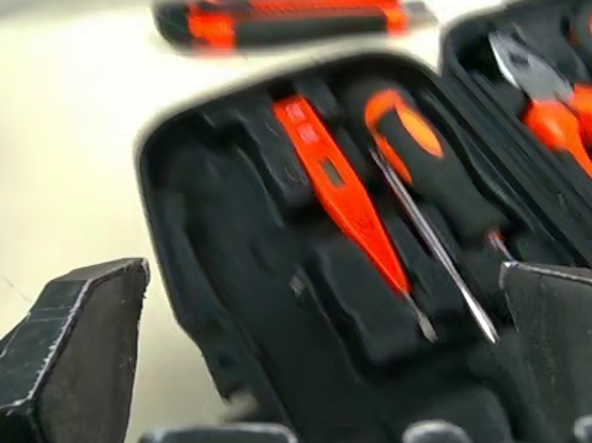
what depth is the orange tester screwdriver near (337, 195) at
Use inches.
9.1
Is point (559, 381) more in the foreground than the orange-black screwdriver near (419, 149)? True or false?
True.
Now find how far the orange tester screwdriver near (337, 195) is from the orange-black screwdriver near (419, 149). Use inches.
1.6
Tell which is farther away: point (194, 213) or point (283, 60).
point (283, 60)
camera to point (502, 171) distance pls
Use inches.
9.1
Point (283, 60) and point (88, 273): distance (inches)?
9.7
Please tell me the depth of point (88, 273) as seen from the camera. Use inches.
3.3
